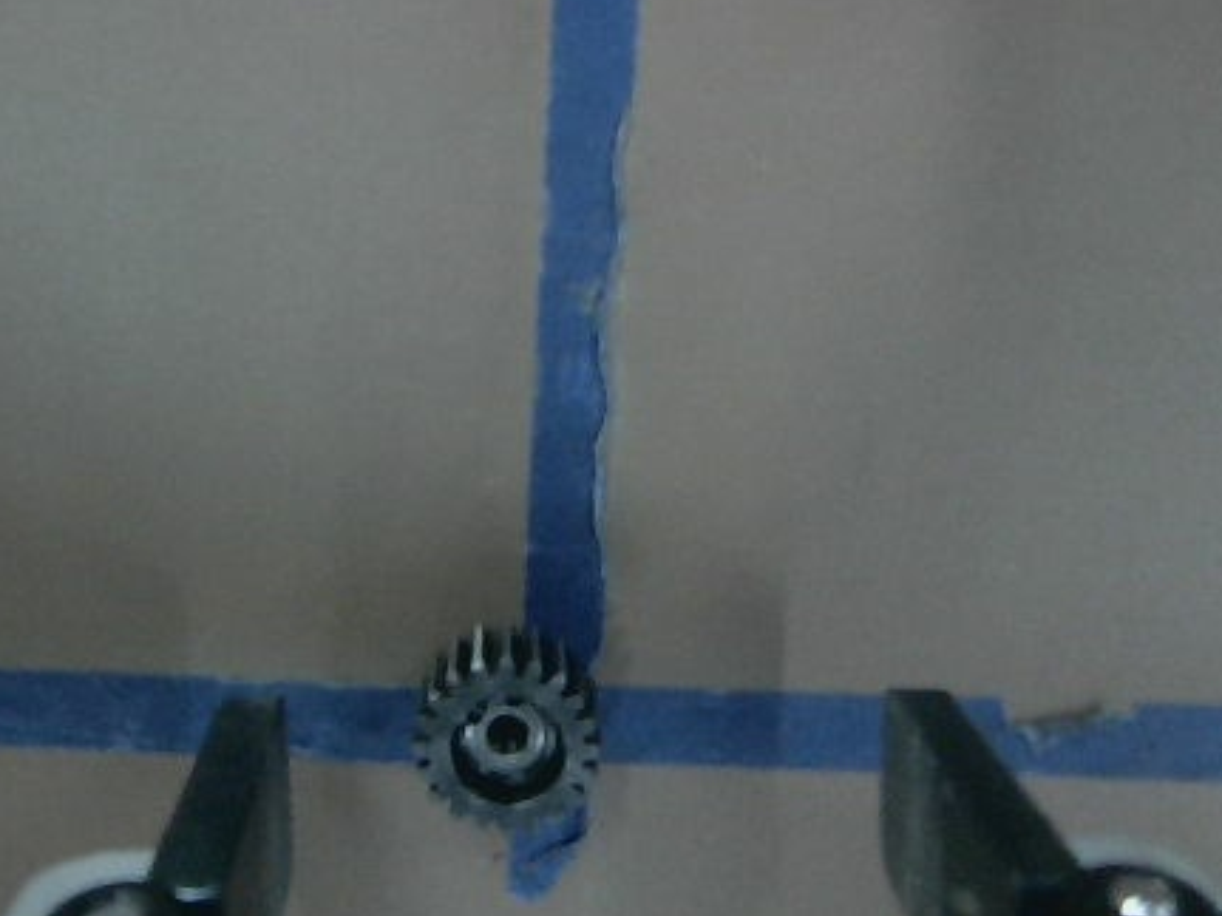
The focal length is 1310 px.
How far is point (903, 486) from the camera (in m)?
0.16
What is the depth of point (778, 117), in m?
0.15
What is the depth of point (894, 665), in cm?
16.2
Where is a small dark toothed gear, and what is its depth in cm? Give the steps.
Position in the image: (506, 733)
Opposite edges: (500, 826), (513, 631)
Size in the image = sqrt((513 - 500)^2 + (826 - 631)^2) = 195 px
Physical size ≈ 2.2 cm
Distance = focal length * physical size / size in the image = 1310 * 2.2 / 195 = 14.8 cm
